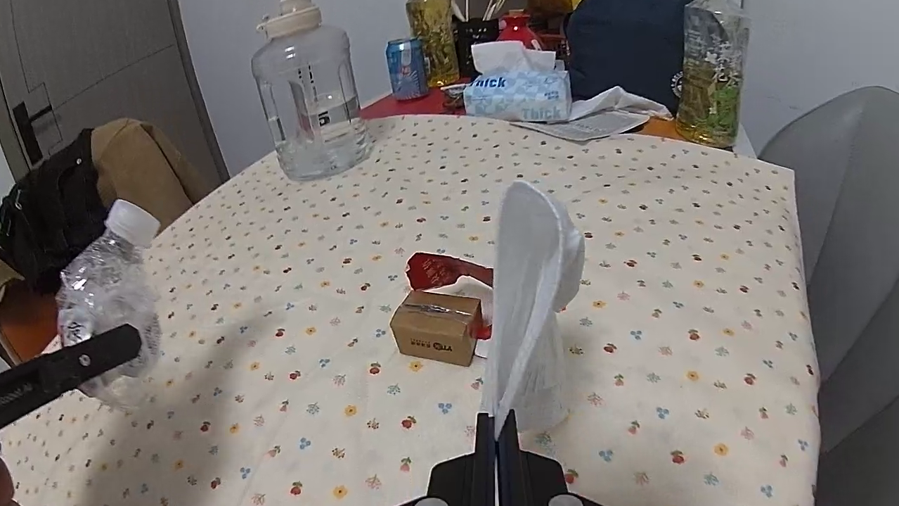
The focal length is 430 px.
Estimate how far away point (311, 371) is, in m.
0.256
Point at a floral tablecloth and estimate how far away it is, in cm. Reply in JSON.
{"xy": [277, 428], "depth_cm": 22.6}
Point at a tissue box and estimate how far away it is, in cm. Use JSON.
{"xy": [518, 93], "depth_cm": 50.9}
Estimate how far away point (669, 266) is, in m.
0.304
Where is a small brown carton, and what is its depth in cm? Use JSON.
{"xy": [434, 331], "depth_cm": 23.8}
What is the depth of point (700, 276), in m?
0.292
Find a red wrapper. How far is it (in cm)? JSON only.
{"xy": [443, 273], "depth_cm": 25.0}
